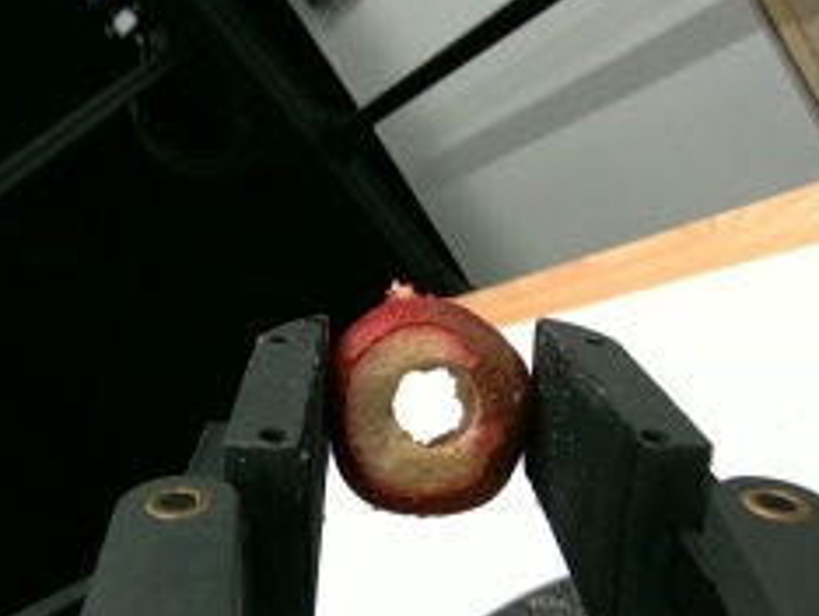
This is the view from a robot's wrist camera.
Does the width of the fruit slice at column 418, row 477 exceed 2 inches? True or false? false
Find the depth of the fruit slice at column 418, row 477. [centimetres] 10.2 centimetres
